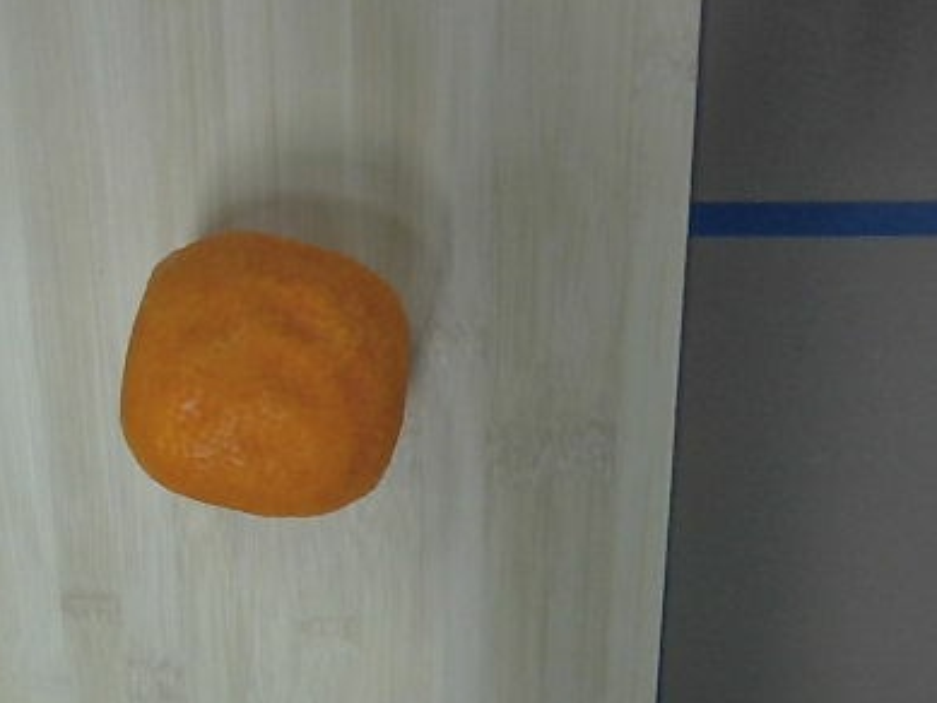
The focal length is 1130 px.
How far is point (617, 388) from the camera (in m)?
0.332
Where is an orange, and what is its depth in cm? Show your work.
Pixel: (268, 355)
Edges: (131, 343), (403, 407)
Size in pixels = sqrt((403 - 131)**2 + (407 - 343)**2) = 279 px
Real size ~ 7.0 cm
Distance = focal length * real size / size in pixels = 1130 * 7.0 / 279 = 28.4 cm
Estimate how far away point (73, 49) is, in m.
0.311
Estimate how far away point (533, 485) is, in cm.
34.2
